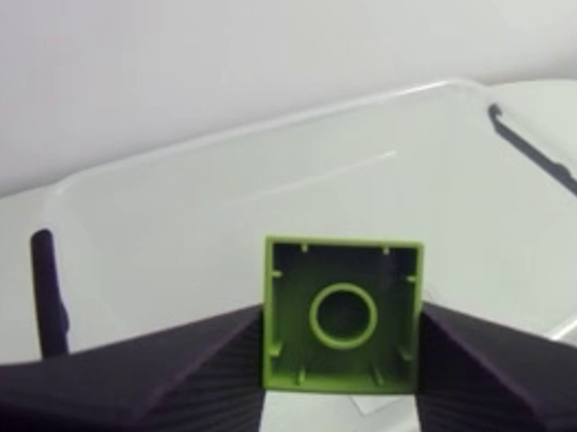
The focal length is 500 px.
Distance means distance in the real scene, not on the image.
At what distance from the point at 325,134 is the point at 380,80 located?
0.367 meters

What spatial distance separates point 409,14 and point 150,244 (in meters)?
0.455

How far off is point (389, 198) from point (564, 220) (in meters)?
0.119

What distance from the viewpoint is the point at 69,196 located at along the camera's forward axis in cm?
23.7

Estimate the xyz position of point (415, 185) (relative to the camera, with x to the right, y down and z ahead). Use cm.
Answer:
(8.9, -2.1, 33.8)

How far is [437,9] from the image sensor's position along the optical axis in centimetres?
57.6

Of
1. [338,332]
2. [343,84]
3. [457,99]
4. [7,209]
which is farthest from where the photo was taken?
[343,84]

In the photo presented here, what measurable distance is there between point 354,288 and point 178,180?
7.31 inches

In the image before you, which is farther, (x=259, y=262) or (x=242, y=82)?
(x=242, y=82)

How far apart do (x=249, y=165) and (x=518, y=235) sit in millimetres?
185

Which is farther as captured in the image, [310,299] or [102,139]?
[102,139]

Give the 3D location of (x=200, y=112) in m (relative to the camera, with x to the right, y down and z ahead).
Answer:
(-0.103, -0.118, 0.562)

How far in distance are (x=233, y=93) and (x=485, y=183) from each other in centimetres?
33.3

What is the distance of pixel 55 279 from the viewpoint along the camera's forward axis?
191 millimetres

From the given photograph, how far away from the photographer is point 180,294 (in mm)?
305

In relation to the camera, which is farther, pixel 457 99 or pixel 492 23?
pixel 492 23

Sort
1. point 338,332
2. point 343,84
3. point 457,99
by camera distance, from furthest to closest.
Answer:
point 343,84
point 457,99
point 338,332

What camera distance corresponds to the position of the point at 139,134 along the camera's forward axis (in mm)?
550

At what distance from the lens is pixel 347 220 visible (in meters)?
0.331

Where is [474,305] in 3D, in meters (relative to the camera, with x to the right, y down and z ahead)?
(0.151, 0.076, 0.384)

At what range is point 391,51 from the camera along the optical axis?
1.958ft

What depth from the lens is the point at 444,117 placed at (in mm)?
316

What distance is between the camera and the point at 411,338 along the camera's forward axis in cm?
9.5
